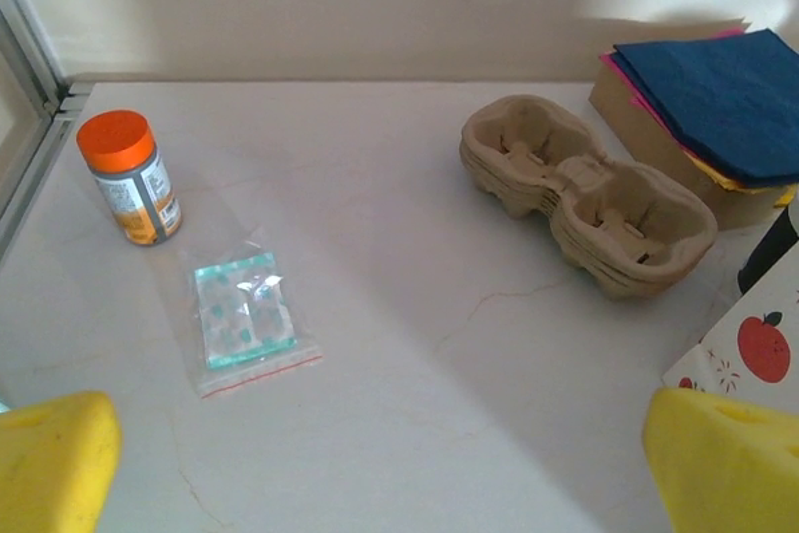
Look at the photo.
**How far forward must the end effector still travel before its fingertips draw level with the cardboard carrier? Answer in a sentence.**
Only counting the approach direction, the cardboard carrier is forward of the fingertip plane by 12.6 inches.

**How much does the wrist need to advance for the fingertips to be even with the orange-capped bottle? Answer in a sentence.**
The along-axis distance from the fingertips to the orange-capped bottle works out to 11.8 inches.

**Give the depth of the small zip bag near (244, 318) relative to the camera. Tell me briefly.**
The small zip bag sits 16.2 inches from the camera.

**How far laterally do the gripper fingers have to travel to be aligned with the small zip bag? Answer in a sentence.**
The left/right displacement of the small zip bag relative to the tool tip is 4.0 inches to the left.

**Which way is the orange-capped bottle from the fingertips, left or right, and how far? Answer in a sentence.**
The left/right displacement of the orange-capped bottle relative to the tool tip is 7.2 inches to the left.

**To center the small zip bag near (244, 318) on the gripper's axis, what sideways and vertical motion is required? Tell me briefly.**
Shift 4.0 inches to the left and 6.8 inches down.

